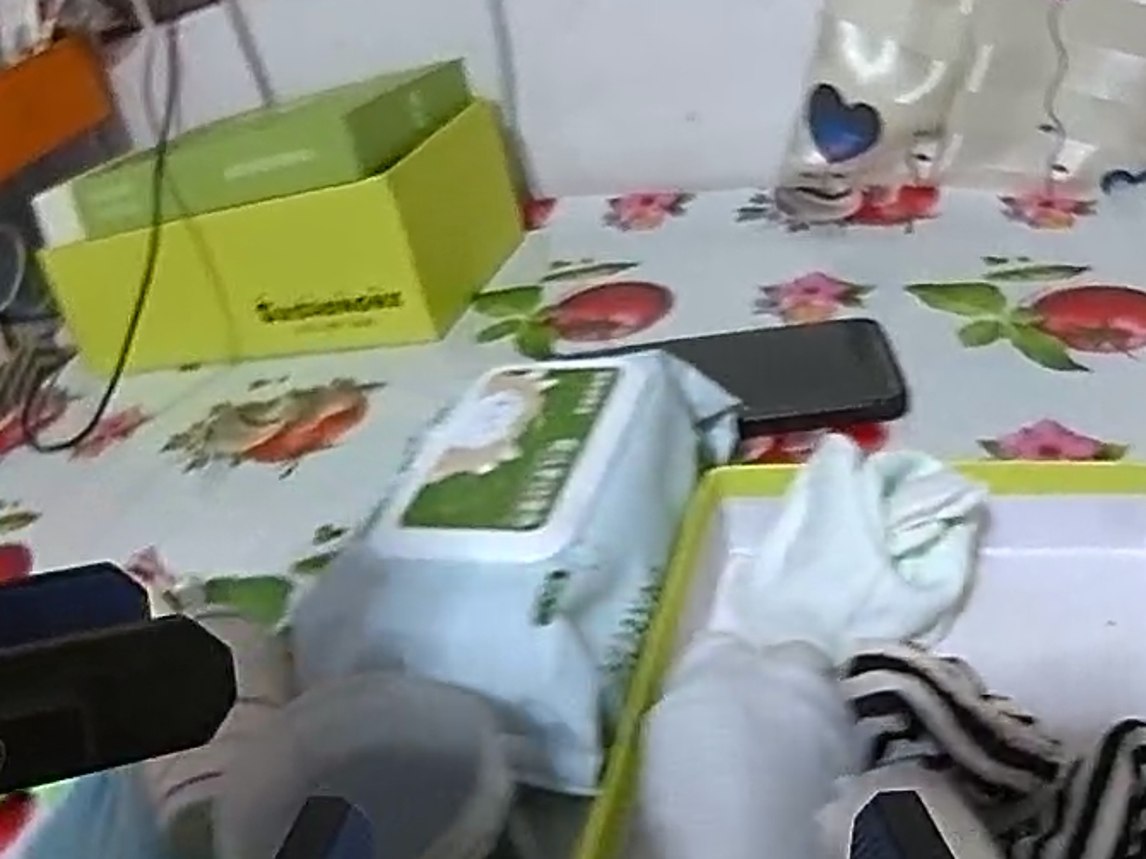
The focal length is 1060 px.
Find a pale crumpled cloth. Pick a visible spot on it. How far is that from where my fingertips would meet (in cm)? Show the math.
Where the fingertips would meet: at (613, 835), depth ≈ 12.9 cm
Pale crumpled cloth: at (871, 517), depth ≈ 28.4 cm
Forward = object depth − fingertip depth = 28.4 − 12.9 = 15.5 cm
Right of the fingertips ≈ 7.2 cm
Down from the fingertips ≈ -4.4 cm
Straight-line distance = √(forward² + right² + down²) = √(15.5² + 7.2² + (-4.4)²) = 17.6 cm
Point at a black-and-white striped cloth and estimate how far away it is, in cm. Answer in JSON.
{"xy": [1102, 829], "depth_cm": 20.2}
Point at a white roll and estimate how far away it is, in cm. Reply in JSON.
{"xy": [746, 750], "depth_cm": 22.9}
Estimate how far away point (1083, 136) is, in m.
0.506
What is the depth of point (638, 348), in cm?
47.0
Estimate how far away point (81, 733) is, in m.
0.124
